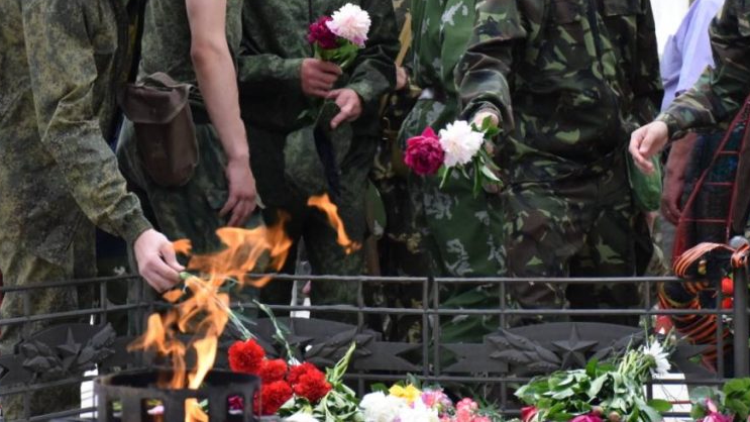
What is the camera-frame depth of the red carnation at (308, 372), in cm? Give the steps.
Edge pixels: (287, 378), (323, 372)
True size across the view ≈ 9.7 cm
Apparent size = √((323 - 287)² + (378 - 372)²) = 36 px
Focal length ≈ 2830 px
Distance from the camera = focal length × true size / apparent size = 2830 × 9.7 / 36 = 762.5 cm
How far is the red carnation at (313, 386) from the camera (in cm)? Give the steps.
Edge pixels: (319, 369), (298, 397)
True size across the view ≈ 9.4 cm
Apparent size = √((319 - 298)² + (397 - 369)²) = 35 px
Distance from the camera = focal length × true size / apparent size = 2830 × 9.4 / 35 = 760.1 cm
